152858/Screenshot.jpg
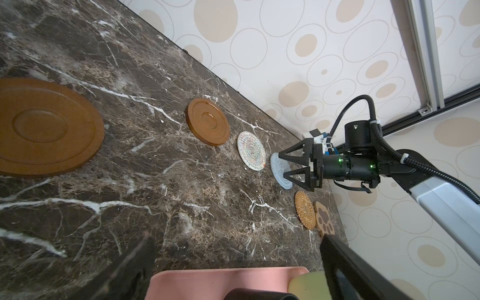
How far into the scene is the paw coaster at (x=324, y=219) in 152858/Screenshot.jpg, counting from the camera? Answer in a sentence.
It's 57.6 centimeters away.

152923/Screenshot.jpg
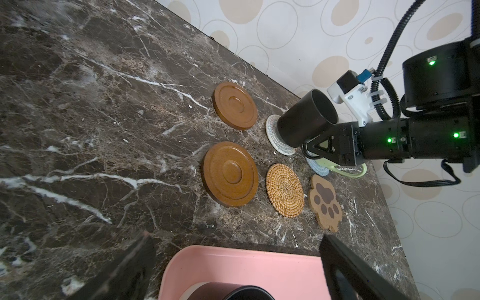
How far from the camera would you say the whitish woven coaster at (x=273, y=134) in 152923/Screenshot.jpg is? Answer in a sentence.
That's 39.2 centimeters.

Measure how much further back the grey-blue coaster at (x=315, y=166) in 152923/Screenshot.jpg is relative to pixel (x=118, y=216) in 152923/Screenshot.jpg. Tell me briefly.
24.9 centimeters behind.

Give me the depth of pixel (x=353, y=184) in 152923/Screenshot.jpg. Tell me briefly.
Around 53.1 centimeters.

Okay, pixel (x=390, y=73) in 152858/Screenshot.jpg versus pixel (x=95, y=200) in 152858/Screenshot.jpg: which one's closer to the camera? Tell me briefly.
Going with pixel (x=95, y=200) in 152858/Screenshot.jpg.

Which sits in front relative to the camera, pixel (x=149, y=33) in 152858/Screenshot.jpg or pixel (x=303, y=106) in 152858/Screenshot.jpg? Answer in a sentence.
Pixel (x=149, y=33) in 152858/Screenshot.jpg is nearer.

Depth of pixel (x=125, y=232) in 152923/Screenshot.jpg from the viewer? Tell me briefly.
About 19.4 centimeters.

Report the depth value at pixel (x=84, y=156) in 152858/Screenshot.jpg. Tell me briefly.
20.0 centimeters or so.

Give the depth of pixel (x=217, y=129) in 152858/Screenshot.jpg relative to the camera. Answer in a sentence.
I'd estimate 37.8 centimeters.

